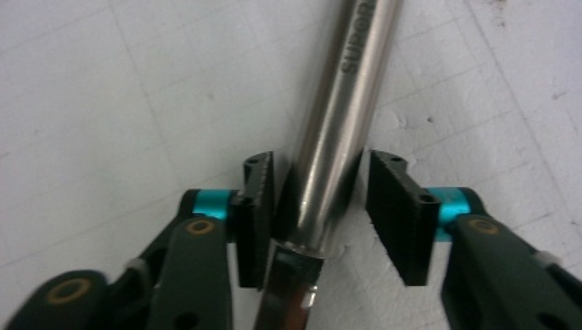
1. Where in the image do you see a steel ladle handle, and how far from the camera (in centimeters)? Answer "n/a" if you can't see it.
x=336, y=138, 9.3 centimeters
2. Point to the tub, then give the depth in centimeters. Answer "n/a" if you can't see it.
n/a
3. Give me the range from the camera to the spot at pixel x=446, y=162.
10.6 centimeters
